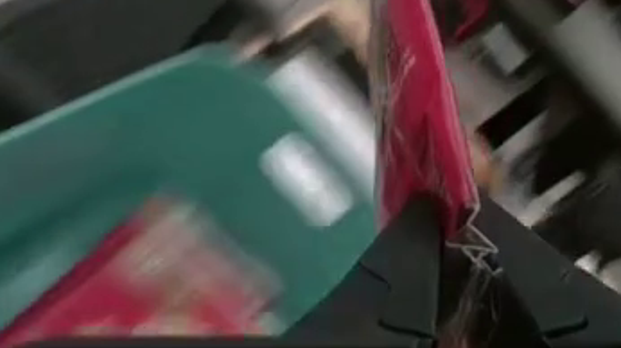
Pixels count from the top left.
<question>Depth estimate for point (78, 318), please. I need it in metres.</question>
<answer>0.276 metres.</answer>
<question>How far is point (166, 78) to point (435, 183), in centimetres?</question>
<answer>22.4 centimetres.</answer>
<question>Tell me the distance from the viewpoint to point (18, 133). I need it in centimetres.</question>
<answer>21.9 centimetres.</answer>
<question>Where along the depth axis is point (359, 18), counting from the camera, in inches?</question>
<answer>28.6 inches.</answer>
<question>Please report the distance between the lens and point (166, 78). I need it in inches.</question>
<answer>11.7 inches.</answer>
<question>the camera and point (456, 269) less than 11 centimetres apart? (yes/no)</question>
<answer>Yes.</answer>
